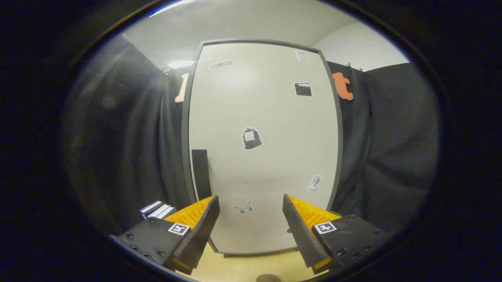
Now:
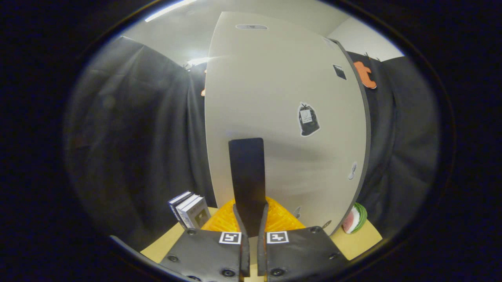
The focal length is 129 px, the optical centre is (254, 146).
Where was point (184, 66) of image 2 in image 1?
[162, 69]
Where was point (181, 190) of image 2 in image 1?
[152, 199]
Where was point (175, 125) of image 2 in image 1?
[146, 131]
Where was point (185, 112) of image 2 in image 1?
[157, 117]
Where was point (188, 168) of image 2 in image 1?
[157, 176]
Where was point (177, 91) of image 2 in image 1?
[152, 95]
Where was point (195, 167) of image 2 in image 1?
[164, 175]
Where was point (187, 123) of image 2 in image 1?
[158, 129]
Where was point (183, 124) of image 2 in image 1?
[154, 130]
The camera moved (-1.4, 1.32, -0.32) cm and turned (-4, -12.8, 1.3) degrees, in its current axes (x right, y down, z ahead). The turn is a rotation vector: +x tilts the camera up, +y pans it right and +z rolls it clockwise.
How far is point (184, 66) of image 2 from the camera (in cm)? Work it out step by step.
Match in image 1: (162, 69)
Lens distortion: too large to triangulate
Depth by eye ~ 72.4 cm
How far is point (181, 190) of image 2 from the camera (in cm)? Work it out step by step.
Match in image 1: (152, 199)
Lens distortion: too large to triangulate
Depth by eye ~ 75.4 cm
